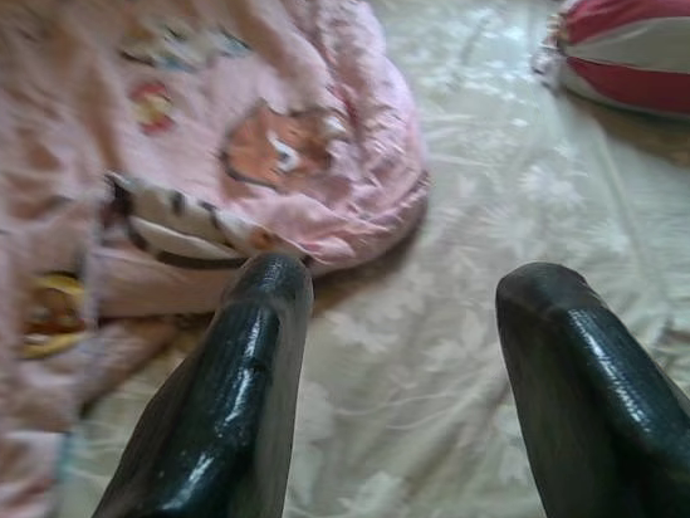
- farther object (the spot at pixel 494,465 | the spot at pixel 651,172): The spot at pixel 651,172
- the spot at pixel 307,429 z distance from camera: 37.5 centimeters
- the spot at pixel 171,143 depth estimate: 62.0 centimeters
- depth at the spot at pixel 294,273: 9.6 centimeters
